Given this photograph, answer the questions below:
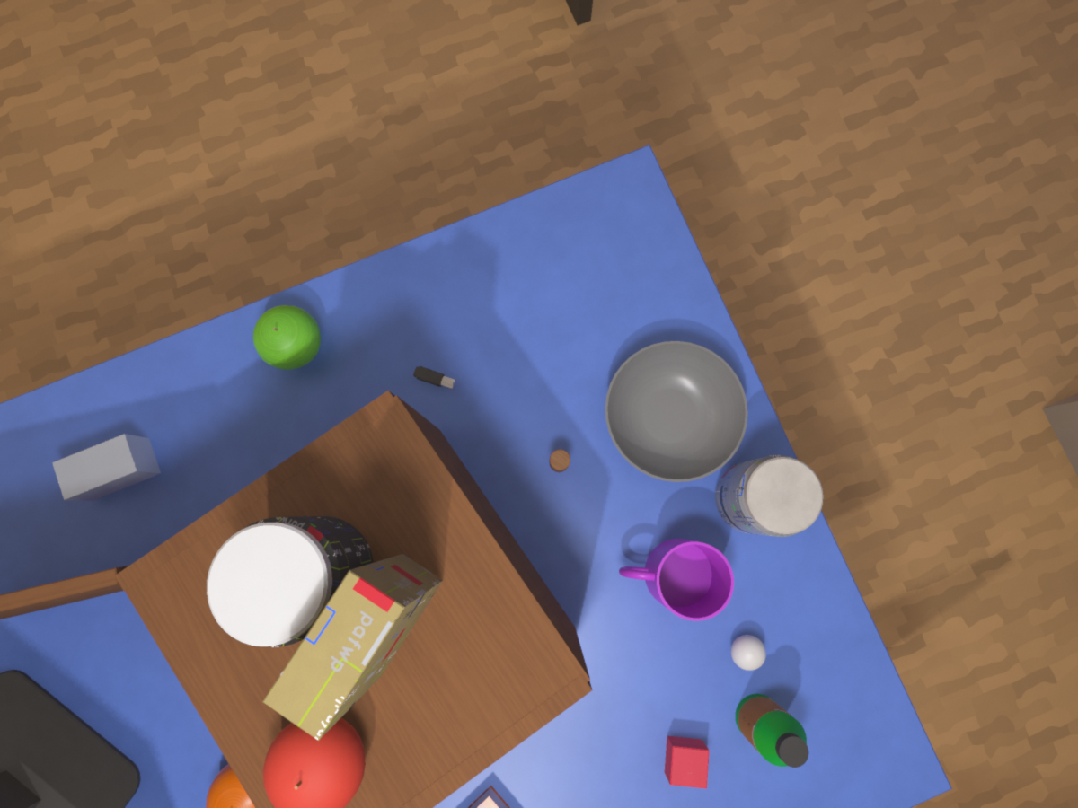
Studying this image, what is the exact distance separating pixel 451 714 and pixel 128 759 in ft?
1.680

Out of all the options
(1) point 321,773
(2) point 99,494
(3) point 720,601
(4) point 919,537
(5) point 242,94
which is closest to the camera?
(1) point 321,773

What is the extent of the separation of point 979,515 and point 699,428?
4.135ft

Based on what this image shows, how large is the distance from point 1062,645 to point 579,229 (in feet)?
5.376

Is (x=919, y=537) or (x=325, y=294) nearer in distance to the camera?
(x=325, y=294)

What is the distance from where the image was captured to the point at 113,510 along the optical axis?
91.8 cm

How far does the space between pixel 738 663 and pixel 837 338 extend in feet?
4.017

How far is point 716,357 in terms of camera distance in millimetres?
891

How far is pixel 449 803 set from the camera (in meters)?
0.868

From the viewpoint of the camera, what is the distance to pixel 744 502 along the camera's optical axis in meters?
0.797

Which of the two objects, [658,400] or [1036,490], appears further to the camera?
[1036,490]

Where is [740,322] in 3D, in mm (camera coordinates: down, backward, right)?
(-206, -1873, 511)

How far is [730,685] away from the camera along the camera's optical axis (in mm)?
886

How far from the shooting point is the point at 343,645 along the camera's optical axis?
44.9 centimetres

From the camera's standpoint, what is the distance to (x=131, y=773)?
0.864 meters

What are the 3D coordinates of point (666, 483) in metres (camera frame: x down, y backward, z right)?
(0.099, -0.920, 0.158)

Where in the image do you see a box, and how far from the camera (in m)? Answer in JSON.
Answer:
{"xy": [352, 642], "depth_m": 0.450}

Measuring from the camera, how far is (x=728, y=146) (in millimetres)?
1941
